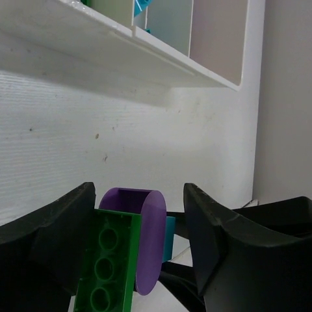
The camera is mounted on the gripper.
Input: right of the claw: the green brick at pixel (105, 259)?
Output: no
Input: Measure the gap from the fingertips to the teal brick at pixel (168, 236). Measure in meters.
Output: About 0.053m.
